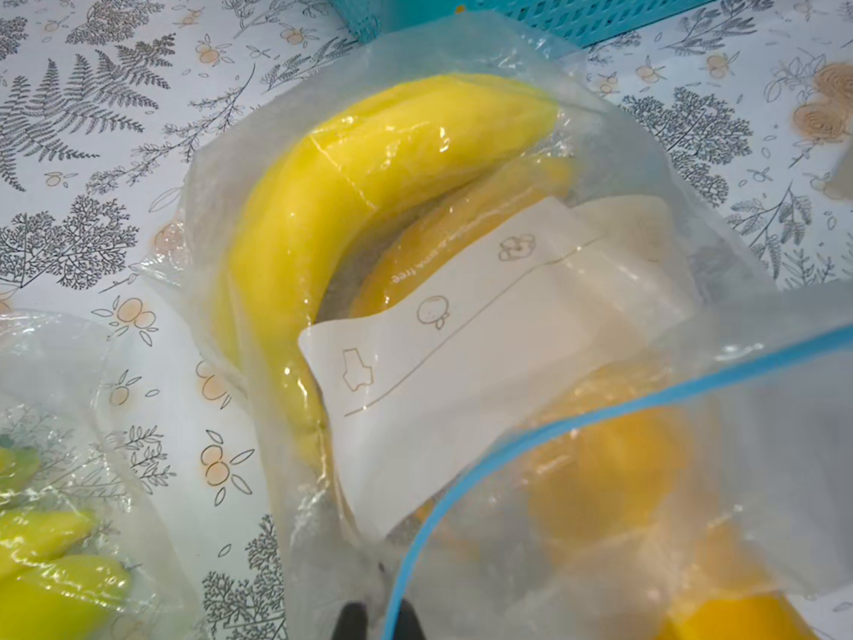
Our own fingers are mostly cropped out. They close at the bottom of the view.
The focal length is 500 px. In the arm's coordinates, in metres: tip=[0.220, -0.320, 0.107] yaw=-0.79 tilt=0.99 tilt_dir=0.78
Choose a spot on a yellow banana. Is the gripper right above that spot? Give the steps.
Yellow banana: at (342, 206)
Where the gripper would land: (369, 624)
Offset right in the image: about -0.008 m
Offset up in the image: about 0.118 m
Image right, in the arm's axes = (cos(yaw), sin(yaw)) = (cos(-0.79), sin(-0.79)) = (0.704, -0.710)
Image up, in the arm's axes = (-sin(yaw), cos(yaw)) = (0.710, 0.704)
Move = offset right * image right + offset up * image up = -0.008 * (0.704, -0.710) + 0.118 * (0.710, 0.704) = (0.078, 0.089) m
Target = tip + move = (0.220, -0.320) + (0.078, 0.089) = (0.298, -0.231) m
Length of the move = sqrt(0.078^2 + 0.089^2) = 0.118 m
Lined up (within 0.02 m)? 0.118 >= 0.02, so no
